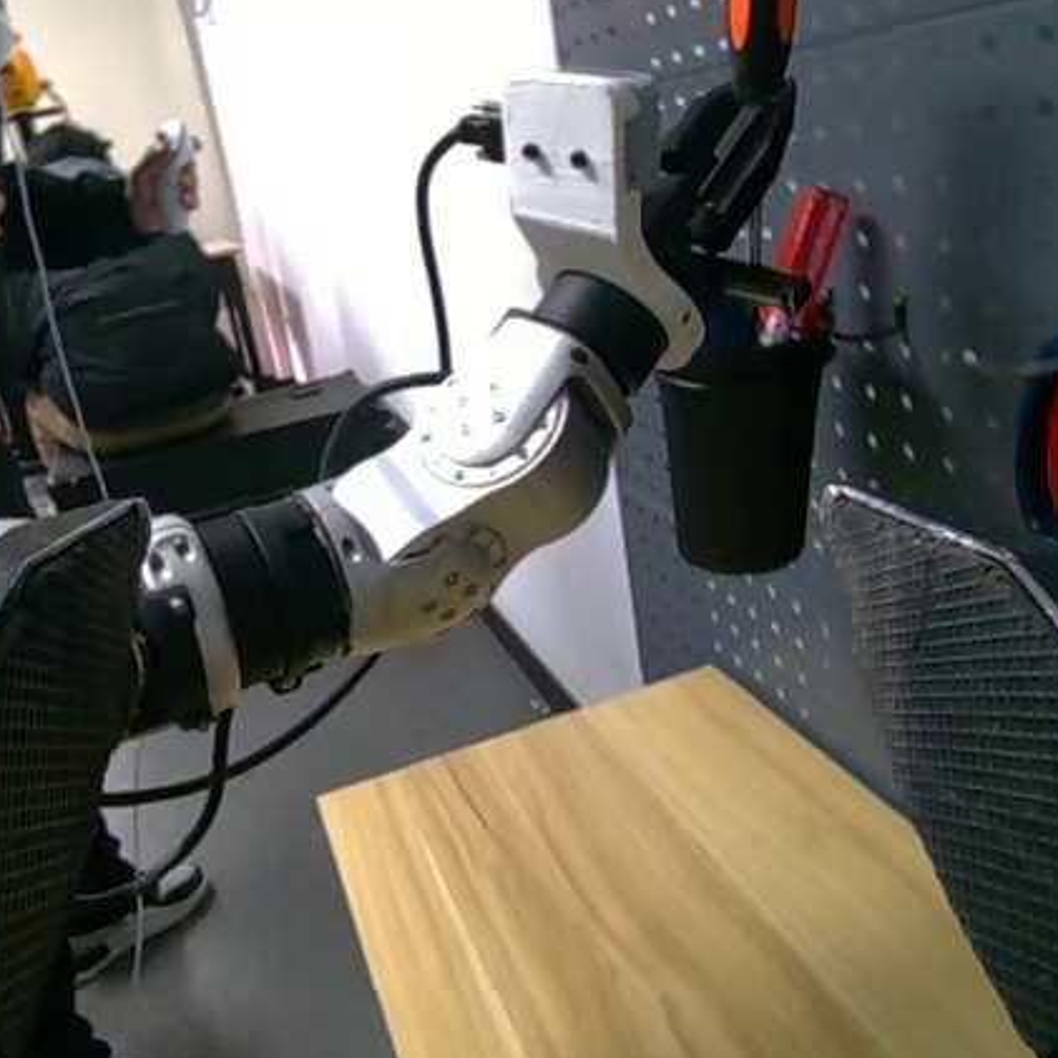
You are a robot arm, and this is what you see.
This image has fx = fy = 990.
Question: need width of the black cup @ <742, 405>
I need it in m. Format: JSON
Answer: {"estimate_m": 0.065}

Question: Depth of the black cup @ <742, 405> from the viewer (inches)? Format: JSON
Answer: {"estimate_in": 16.7}

